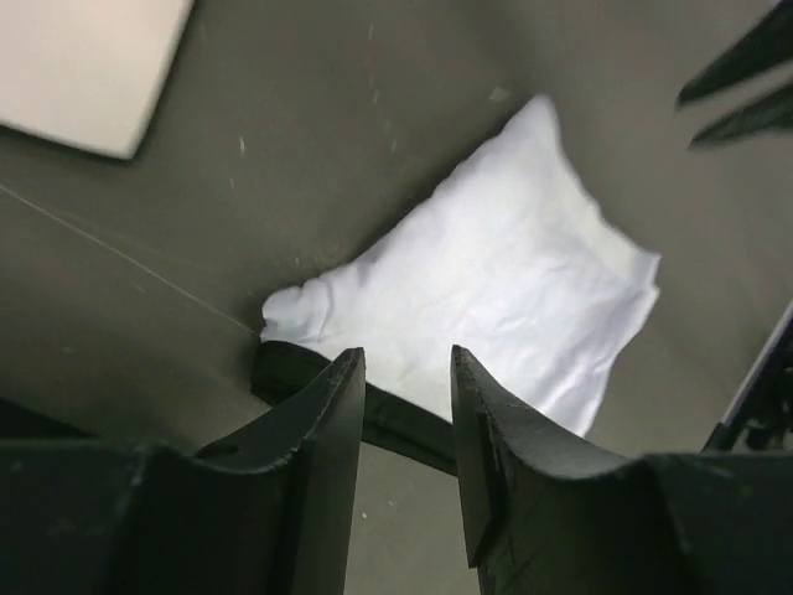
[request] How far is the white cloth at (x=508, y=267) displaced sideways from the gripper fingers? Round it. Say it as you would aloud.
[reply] Six centimetres to the right.
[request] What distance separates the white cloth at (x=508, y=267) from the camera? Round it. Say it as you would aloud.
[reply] Twenty-eight centimetres.
